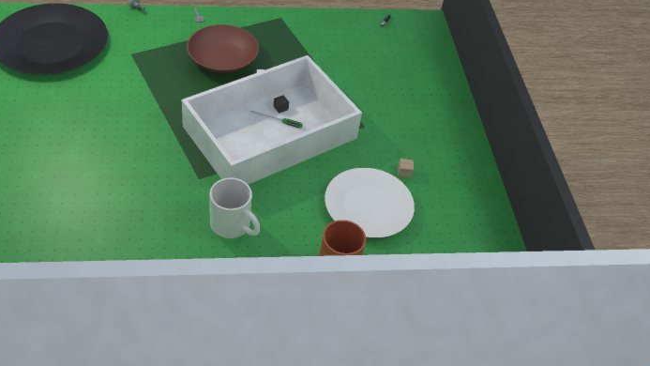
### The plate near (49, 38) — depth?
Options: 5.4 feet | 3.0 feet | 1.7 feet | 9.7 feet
5.4 feet

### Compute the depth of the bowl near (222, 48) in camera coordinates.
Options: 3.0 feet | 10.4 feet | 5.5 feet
5.5 feet

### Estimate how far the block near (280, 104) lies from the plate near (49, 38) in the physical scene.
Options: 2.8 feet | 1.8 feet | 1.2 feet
1.8 feet

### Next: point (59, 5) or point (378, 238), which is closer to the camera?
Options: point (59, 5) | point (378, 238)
point (378, 238)

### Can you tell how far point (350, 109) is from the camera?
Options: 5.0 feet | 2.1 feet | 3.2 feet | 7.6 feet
5.0 feet

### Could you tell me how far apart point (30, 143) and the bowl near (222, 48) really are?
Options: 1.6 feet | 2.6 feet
1.6 feet

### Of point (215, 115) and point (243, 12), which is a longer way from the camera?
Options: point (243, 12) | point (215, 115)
point (243, 12)

